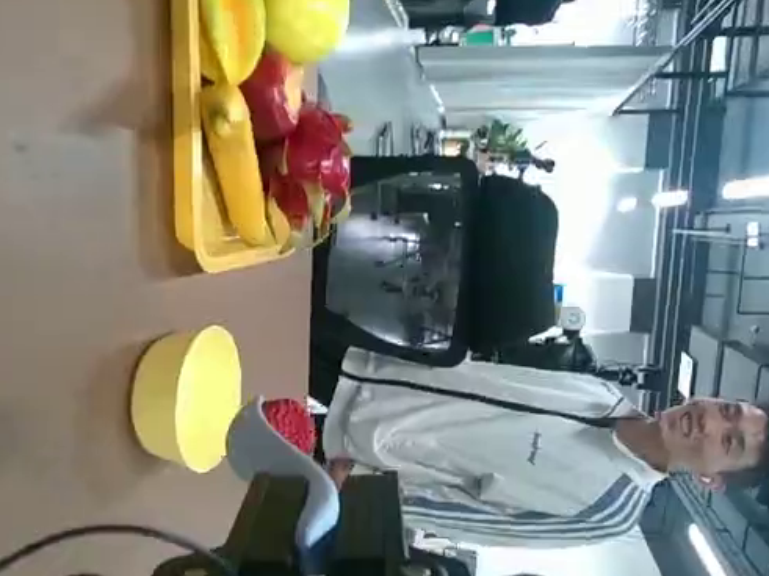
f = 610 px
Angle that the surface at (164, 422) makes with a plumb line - 12 degrees
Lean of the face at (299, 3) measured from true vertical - 40 degrees
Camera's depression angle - 11 degrees
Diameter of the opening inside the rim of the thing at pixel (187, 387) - 4.3 inches
